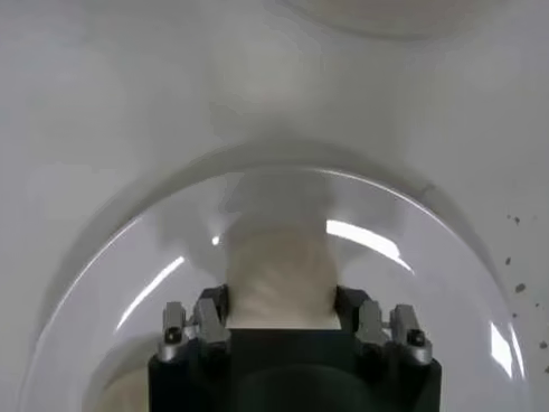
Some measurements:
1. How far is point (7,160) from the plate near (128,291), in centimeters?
11.5 cm.
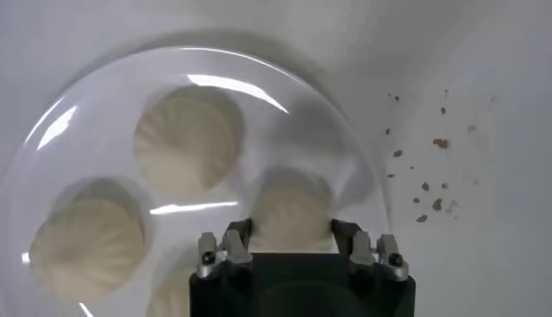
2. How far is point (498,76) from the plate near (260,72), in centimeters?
21.7 cm.
